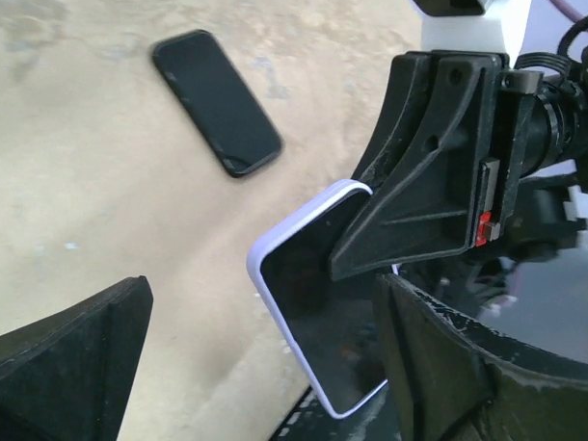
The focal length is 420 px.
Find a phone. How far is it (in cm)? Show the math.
Position in the image: (198, 70)
Edges: (175, 37), (261, 166)
Apparent size = sqrt((261 - 175)**2 + (166 - 37)**2) = 155 px
Real size ~ 15.1 cm
Depth = focal length * real size / apparent size = 420 * 15.1 / 155 = 40.9 cm
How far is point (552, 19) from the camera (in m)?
0.584
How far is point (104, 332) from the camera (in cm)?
10.8
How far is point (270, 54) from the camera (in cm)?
47.5
